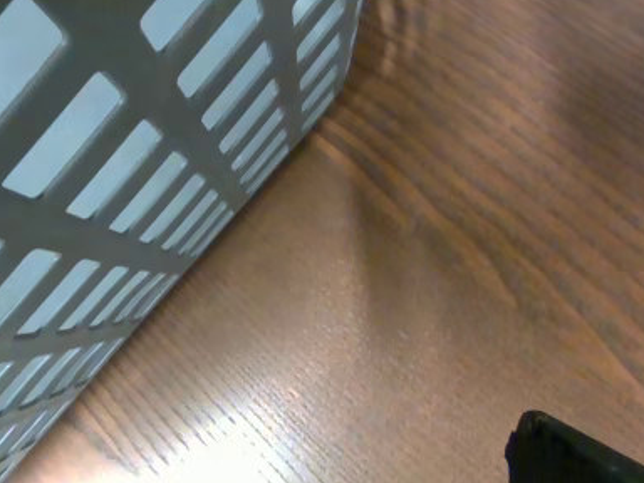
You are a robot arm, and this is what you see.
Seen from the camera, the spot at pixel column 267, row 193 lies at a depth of 28.5 centimetres.
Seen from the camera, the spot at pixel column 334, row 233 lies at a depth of 27.9 centimetres.
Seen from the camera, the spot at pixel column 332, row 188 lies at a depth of 28.3 centimetres.
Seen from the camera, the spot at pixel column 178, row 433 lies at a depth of 26.6 centimetres.
